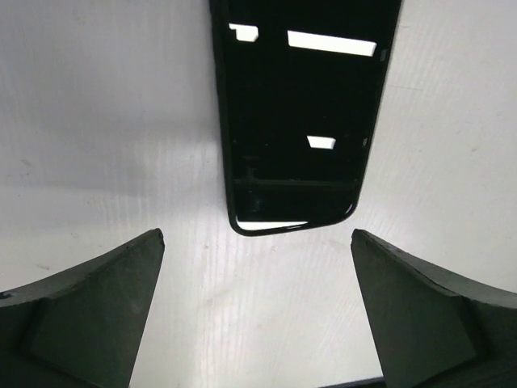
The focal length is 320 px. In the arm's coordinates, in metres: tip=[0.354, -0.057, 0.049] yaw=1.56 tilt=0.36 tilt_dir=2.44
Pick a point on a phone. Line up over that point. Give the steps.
Phone: pixel (302, 65)
Going straight down, the gripper lands at: (246, 205)
Offset right in the picture ~ 0.025 m
Offset up in the picture ~ 0.069 m
Picture right, in the arm's axes = (cos(yaw), sin(yaw)) = (cos(1.56), sin(1.56)) = (0.011, 1.000)
Picture up, in the arm's axes = (-sin(yaw), cos(yaw)) = (-1.000, 0.011)
Move = offset right * picture right + offset up * picture up = 0.025 * (0.011, 1.000) + 0.069 * (-1.000, 0.011) = (-0.069, 0.026) m
Target = tip + move = (0.354, -0.057) + (-0.069, 0.026) = (0.285, -0.031) m
Length of the move = sqrt((-0.069)**2 + 0.026**2) = 0.074 m
Lined up before moving (within 0.02 m)? 0.074 >= 0.02, so no
